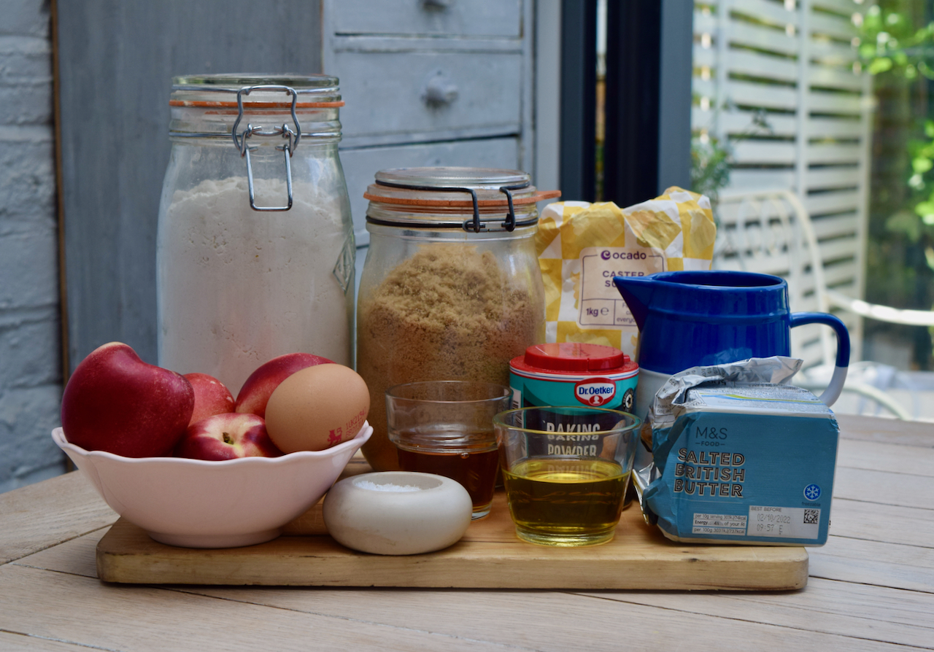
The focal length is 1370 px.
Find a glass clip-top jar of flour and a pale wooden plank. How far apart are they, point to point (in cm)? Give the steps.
Glass clip-top jar of flour: pixel (254, 226), depth ~ 77.7 cm
Pale wooden plank: pixel (461, 559), depth ~ 68.2 cm
Gap in the image plane ~ 20.9 cm
Depth gap = 77.7 - 68.2 = 9.5 cm
Total distance = sqrt(gap in the image plane**2 + depth gap**2) = sqrt(20.9**2 + 9.5**2) = 23.0 cm
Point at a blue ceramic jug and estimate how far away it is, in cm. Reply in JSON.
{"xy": [716, 323], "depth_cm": 73.2}
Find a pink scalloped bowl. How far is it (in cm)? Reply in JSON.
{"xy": [212, 491], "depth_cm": 66.0}
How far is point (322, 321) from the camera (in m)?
0.80
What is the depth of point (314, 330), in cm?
79.6
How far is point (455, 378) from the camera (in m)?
0.76
